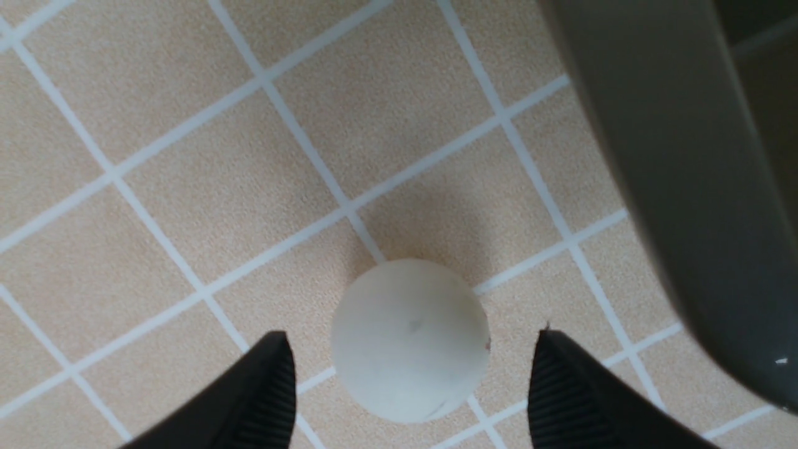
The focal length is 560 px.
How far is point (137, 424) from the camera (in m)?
0.165
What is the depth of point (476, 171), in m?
0.145
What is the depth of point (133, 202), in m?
0.147
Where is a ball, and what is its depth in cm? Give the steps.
Location: (411, 334)
Opposite edges: (410, 259), (410, 423)
Apparent size = 423 - 259 = 164 px
Physical size ≈ 3.7 cm
Depth = focal length * physical size / apparent size = 560 * 3.7 / 164 = 12.6 cm
